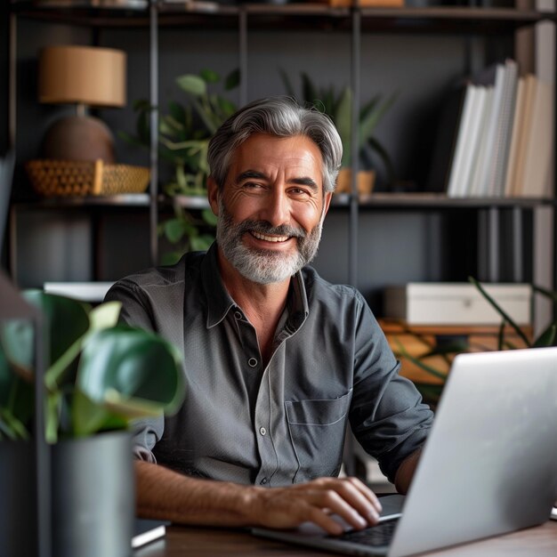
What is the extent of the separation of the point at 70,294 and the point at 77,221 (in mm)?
482

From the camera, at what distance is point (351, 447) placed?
3.06 metres

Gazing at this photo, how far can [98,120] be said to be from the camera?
3.11m

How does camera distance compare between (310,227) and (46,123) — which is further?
(46,123)

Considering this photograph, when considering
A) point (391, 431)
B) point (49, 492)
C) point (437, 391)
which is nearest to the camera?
point (49, 492)

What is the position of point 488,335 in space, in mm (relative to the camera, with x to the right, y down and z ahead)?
(677, 185, 3109)

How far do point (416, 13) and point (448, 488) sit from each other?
2.26 meters

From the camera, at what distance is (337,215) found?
11.1ft

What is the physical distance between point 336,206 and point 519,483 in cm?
202

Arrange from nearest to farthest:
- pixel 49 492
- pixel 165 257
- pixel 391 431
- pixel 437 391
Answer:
1. pixel 49 492
2. pixel 391 431
3. pixel 437 391
4. pixel 165 257

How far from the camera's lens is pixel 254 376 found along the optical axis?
179 cm

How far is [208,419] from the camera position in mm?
1716

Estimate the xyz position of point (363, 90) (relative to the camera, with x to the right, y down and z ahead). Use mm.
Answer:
(300, -665, 3400)

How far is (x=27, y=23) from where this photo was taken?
3.26m

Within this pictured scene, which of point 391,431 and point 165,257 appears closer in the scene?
point 391,431

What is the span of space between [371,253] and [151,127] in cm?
92

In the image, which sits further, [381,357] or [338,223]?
[338,223]

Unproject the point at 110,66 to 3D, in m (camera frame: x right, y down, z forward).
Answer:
(-0.53, -0.67, 3.06)

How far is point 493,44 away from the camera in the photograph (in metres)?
3.42

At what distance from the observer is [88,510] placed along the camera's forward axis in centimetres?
84

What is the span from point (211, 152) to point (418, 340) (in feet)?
4.15

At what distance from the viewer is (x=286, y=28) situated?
3312mm

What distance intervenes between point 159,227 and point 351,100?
2.43ft
